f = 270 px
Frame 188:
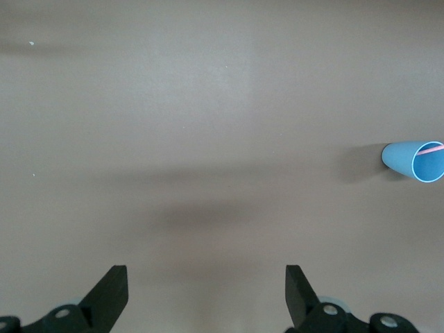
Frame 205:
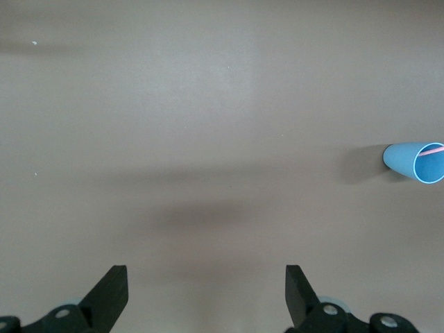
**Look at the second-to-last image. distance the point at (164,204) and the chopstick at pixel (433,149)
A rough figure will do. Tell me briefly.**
My estimate is 55 cm.

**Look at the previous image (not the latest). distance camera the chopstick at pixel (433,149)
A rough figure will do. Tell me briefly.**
Roughly 52 cm.

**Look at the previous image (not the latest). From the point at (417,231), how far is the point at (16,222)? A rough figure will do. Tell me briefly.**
That's roughly 90 cm.

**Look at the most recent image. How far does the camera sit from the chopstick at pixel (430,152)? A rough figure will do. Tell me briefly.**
Depth: 53 cm.

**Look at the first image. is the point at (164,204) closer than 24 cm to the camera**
No.

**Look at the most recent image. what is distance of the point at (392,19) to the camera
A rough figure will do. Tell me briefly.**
Looks like 54 cm.

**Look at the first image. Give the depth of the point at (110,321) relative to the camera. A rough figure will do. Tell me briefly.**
Estimated at 13 cm.

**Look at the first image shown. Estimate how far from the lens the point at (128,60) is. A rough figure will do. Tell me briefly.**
Somewhere near 51 cm.

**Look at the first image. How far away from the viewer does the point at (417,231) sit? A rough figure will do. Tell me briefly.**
Maybe 65 cm.

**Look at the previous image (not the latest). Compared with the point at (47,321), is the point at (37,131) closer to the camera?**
No.

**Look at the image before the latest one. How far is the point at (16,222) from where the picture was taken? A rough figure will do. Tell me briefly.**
Around 55 cm.

